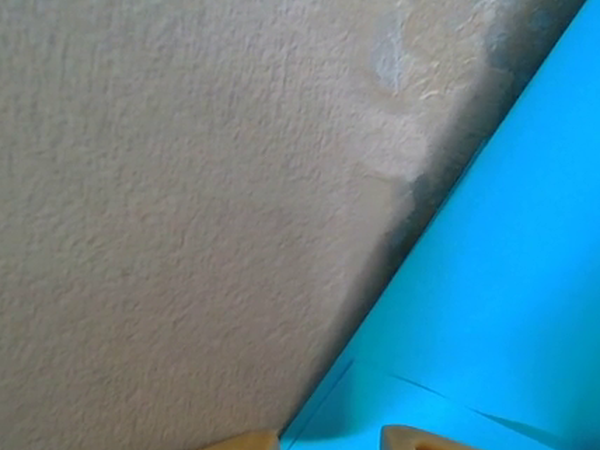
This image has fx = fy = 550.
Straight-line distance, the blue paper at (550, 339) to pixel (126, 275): 9 centimetres.
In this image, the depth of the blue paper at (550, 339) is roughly 12 centimetres.
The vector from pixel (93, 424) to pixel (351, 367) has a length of 4 centimetres.
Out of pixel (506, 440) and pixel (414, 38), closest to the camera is pixel (414, 38).
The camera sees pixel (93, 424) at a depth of 7 centimetres.
